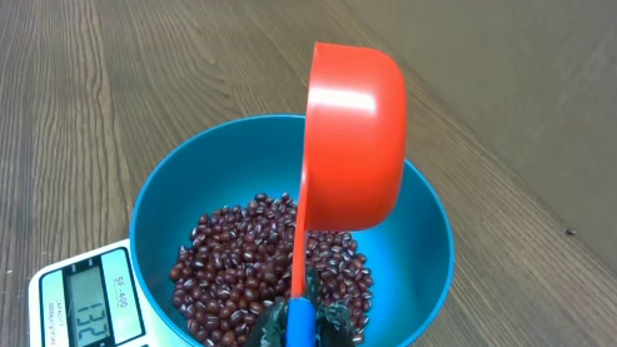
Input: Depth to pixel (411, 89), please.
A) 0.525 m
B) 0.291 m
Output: A
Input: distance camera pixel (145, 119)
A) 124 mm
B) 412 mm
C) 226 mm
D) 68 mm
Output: B
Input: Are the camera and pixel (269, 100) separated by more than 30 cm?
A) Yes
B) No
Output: A
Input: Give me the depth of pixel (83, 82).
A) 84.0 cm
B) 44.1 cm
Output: B
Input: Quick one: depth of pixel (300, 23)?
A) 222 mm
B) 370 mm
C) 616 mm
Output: C
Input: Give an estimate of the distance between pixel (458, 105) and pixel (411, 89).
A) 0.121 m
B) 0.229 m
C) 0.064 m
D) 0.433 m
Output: C
